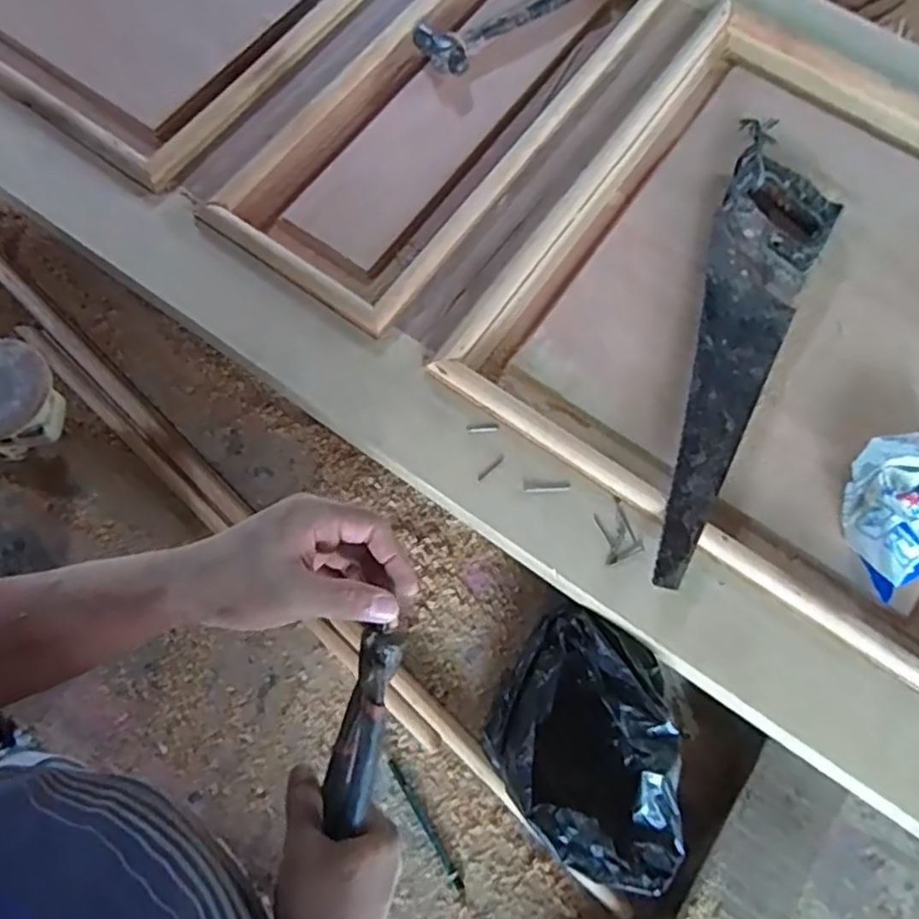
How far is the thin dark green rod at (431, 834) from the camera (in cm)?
57.5
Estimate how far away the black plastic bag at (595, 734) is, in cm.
56.2
